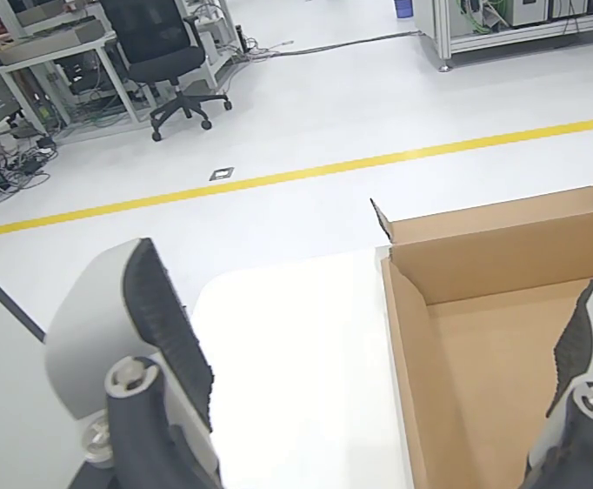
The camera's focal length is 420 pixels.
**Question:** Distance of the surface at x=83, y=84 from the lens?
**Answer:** 13.5 feet

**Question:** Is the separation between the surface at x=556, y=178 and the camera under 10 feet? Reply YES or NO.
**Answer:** YES

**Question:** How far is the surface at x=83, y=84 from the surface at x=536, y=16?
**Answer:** 12.8 feet

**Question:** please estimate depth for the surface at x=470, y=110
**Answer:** 7.7 feet

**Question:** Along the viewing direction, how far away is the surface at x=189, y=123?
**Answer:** 11.0 feet

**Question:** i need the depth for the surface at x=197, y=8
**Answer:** 12.1 feet

